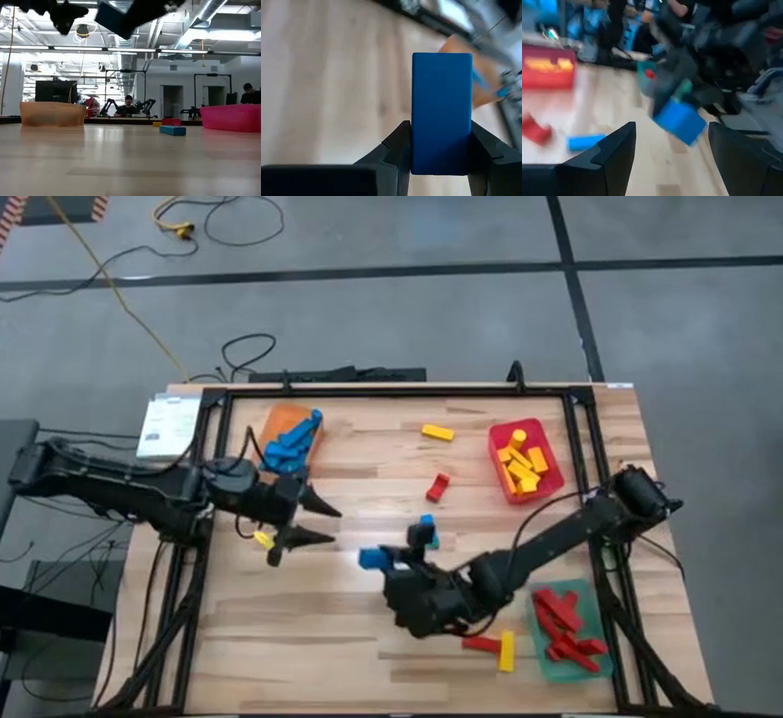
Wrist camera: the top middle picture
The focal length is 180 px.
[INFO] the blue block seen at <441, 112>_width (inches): 1.2
